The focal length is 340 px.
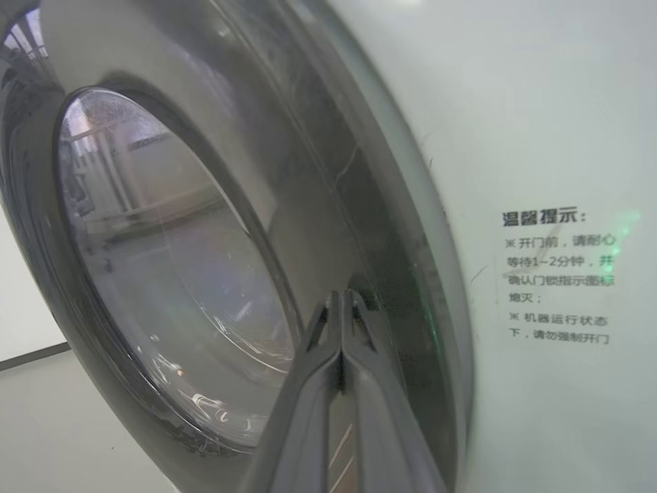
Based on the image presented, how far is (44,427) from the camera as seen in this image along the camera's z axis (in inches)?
36.43

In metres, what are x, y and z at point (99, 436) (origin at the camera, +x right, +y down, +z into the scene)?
(-0.588, 0.487, 0.835)

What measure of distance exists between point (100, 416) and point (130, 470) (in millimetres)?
287

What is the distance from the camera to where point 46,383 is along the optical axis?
113.2 cm

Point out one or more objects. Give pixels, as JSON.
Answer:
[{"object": "washing machine door", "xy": [166, 274]}, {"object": "printed notice", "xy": [556, 277]}]

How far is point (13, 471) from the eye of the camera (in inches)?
31.01

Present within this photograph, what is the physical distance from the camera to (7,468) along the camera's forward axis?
0.801 m

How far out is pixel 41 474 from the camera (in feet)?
2.484

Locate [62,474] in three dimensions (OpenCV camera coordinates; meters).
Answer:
(-0.616, 0.527, 0.741)

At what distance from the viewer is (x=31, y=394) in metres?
1.079

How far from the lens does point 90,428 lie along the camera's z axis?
34.44 inches

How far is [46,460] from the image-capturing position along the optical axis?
0.796 metres
